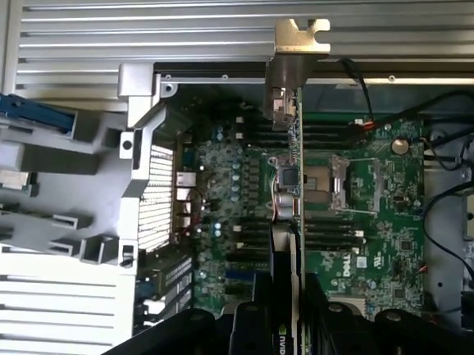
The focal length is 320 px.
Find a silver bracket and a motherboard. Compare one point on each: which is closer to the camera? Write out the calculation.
Silver bracket: at (298, 49), depth ≈ 11.9 cm
Motherboard: at (359, 184), depth ≈ 40.2 cm
Comparison: 11.9 < 40.2
Closer to the camera: silver bracket
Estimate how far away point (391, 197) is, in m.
0.397
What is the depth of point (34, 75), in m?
0.478
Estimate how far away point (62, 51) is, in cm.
47.5
